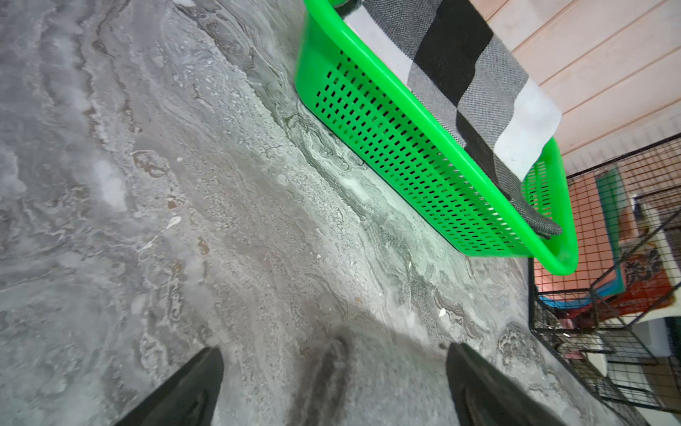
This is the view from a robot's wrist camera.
Question: In a straight line, how far is the cloth near (433, 40) from the fingertips? Roughly is fine. Say it as you would aloud.
Answer: Thirty-two centimetres.

Question: Left or right: which way must the jaws travel to line up with the bright green basket near (351, 91)?
Answer: Right.

Question: If I want the jaws centered on the bright green basket near (351, 91) vertically in the wrist view, how far up or down do I go? Roughly is fine. Say it as you would aloud.
Answer: Up: nine centimetres.

Question: How much further along its pointing direction must the tool tip go to reach the level of the bright green basket near (351, 91)? Roughly is fine. Say it as you would aloud.
Answer: Sixteen centimetres.

